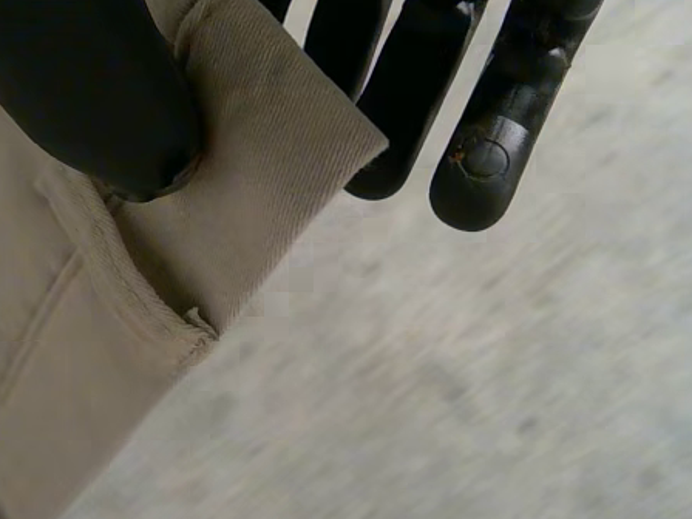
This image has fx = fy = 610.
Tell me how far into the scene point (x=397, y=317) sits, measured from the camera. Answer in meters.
0.544 m
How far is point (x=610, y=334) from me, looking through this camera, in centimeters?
56.8 cm
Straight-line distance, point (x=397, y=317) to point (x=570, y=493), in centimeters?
19.4 cm
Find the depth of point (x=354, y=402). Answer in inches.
20.4 in
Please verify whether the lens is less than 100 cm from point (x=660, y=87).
yes
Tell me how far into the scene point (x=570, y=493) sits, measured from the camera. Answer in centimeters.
52.4 cm
